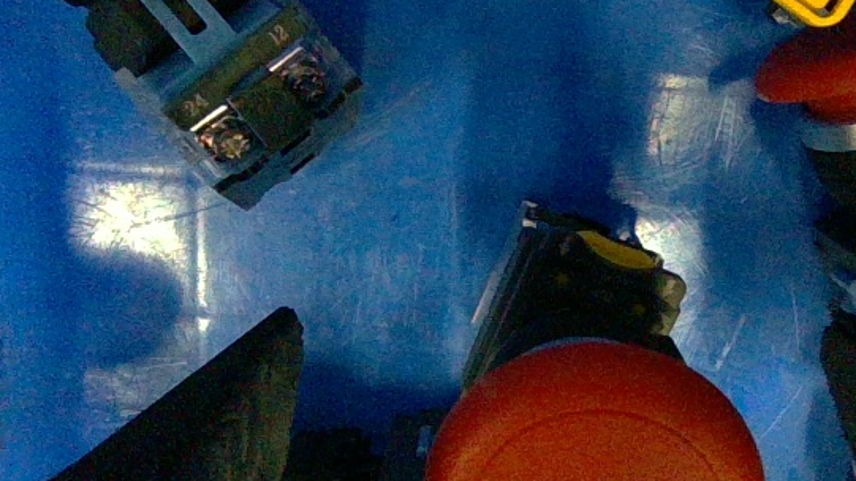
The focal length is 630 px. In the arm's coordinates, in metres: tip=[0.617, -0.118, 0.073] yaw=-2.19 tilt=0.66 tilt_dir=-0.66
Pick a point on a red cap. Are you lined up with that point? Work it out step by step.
Red cap: at (595, 456)
Going straight down, the gripper lands at: (552, 321)
Gap right in the image: about 0.000 m
Gap up in the image: about -0.011 m
Image right, in the arm's axes = (cos(yaw), sin(yaw)) = (cos(-2.19), sin(-2.19)) = (-0.580, -0.814)
Image up, in the arm's axes = (-sin(yaw), cos(yaw)) = (0.814, -0.580)
Move = gap right * image right + gap up * image up = 0.000 * (-0.580, -0.814) + (-0.011) * (0.814, -0.580) = (-0.009, 0.006) m
Target = tip + move = (0.617, -0.118) + (-0.009, 0.006) = (0.608, -0.112) m
Distance to move = sqrt((-0.009)^2 + 0.006^2) = 0.011 m
Lined up (within 0.02 m)? 0.011 < 0.02, so yes
